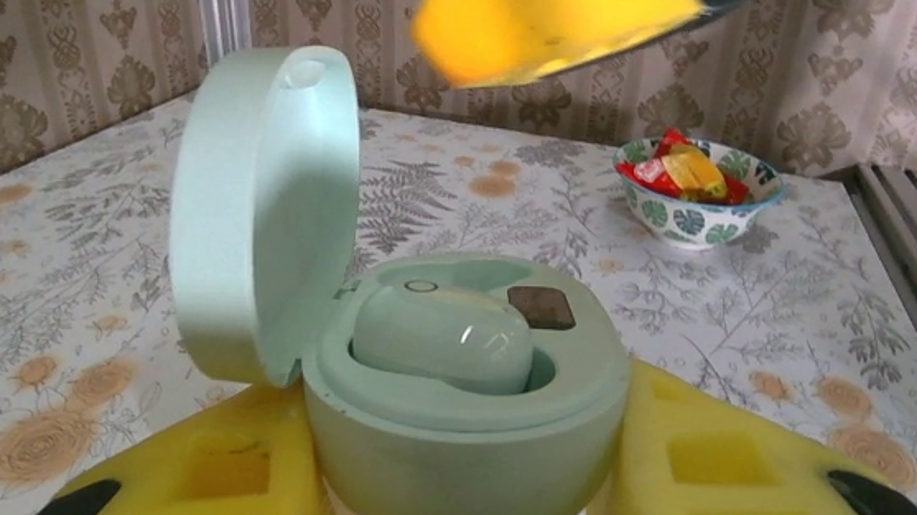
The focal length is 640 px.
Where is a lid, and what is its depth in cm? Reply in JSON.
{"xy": [236, 265], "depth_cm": 5.9}
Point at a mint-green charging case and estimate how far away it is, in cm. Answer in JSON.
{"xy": [448, 468], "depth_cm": 6.1}
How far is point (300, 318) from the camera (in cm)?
7.8
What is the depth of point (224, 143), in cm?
6.0
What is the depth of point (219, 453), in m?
0.07
